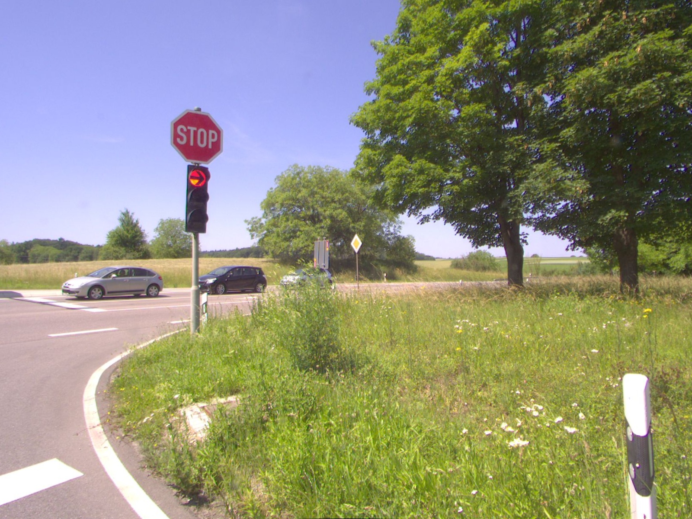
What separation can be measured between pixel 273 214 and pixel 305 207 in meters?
4.34

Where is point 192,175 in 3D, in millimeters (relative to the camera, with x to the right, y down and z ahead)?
(-2635, -1388, 7299)

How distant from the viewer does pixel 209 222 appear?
7340 mm

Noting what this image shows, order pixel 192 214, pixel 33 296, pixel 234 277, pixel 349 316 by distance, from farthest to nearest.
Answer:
pixel 234 277 → pixel 33 296 → pixel 349 316 → pixel 192 214

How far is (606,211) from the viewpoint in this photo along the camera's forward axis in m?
11.3

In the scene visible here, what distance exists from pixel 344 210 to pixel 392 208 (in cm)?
3787

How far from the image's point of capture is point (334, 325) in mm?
5376

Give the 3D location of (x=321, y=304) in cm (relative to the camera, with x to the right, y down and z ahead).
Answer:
(-31, 55, 533)

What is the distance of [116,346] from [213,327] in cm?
187

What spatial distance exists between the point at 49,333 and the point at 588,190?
13789 mm

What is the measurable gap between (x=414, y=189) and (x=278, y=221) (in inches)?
1569

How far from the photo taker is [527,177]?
12598 millimetres

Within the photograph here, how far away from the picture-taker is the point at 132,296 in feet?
67.2

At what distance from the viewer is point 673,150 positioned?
1048 cm

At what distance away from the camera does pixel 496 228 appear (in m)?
16.5

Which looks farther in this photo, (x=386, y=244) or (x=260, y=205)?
(x=386, y=244)

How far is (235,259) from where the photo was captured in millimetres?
51013

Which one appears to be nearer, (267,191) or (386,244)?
(267,191)

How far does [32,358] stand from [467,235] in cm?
1464

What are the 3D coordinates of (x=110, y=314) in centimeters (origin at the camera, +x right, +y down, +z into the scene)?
(-765, 171, 1373)

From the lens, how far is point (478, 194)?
1385 centimetres

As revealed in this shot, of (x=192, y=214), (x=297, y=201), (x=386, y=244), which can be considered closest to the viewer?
(x=192, y=214)

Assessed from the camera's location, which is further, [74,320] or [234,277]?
[234,277]
